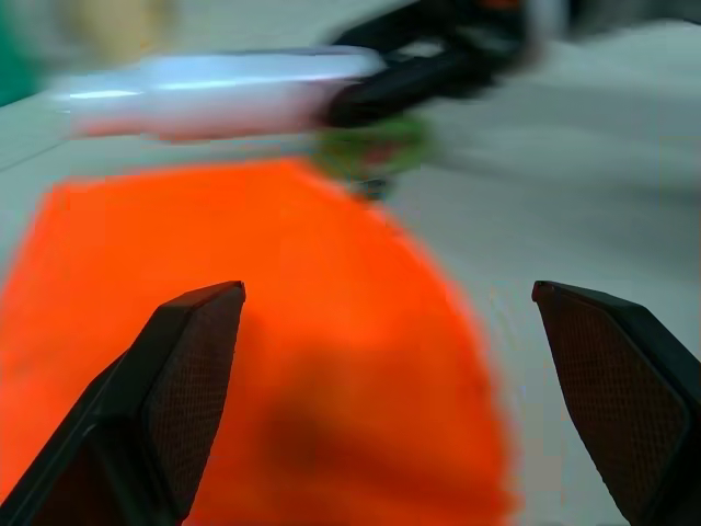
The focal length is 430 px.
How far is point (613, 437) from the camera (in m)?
0.071
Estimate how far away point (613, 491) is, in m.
0.071
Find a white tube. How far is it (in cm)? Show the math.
Pixel: (225, 95)
Edges: (218, 55), (222, 138)
Apparent size = √((222 − 218)² + (138 − 55)²) = 83 px
Real size ≈ 3.4 cm
Depth = focal length × real size / apparent size = 430 × 3.4 / 83 = 17.6 cm
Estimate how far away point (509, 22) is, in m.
0.188
